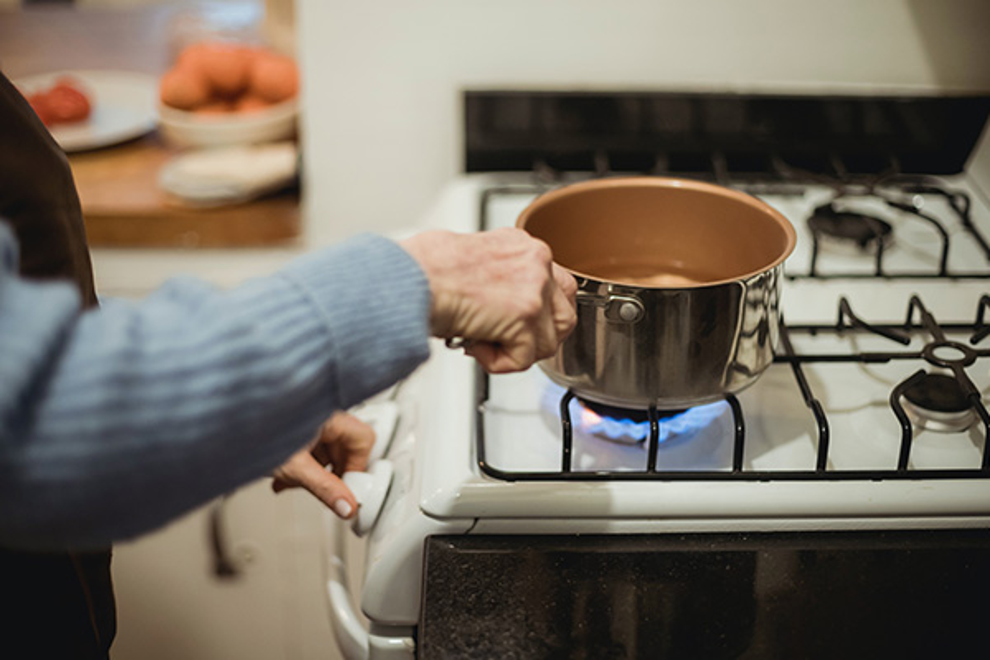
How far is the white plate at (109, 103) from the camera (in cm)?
141.7
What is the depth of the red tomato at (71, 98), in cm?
131.5
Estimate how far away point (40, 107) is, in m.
1.306
